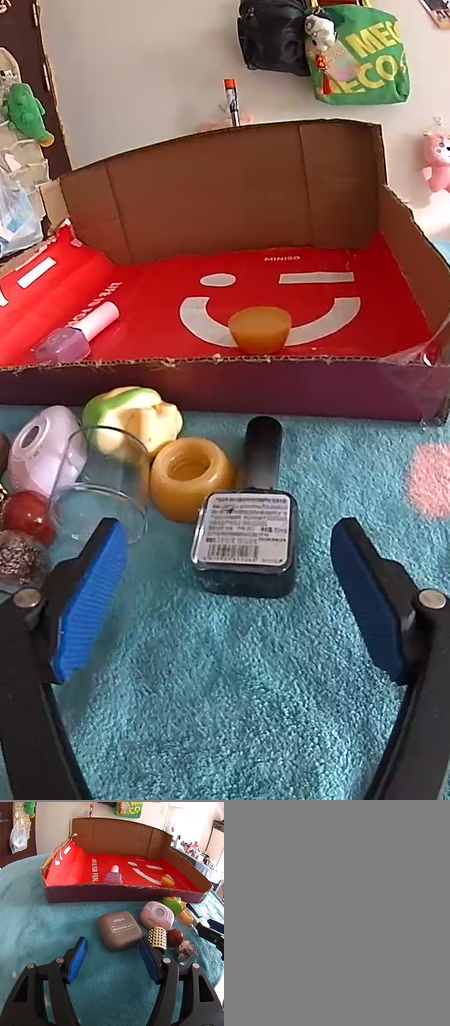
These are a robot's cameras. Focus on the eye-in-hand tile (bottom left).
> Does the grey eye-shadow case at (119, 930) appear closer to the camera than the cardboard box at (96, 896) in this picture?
yes
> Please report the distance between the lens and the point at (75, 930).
around 13.0 centimetres
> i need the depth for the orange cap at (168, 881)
around 22.5 centimetres
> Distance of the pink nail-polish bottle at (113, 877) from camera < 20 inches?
yes
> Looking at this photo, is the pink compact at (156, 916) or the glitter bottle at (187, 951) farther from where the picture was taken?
the pink compact
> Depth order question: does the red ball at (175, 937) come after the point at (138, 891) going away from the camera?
no
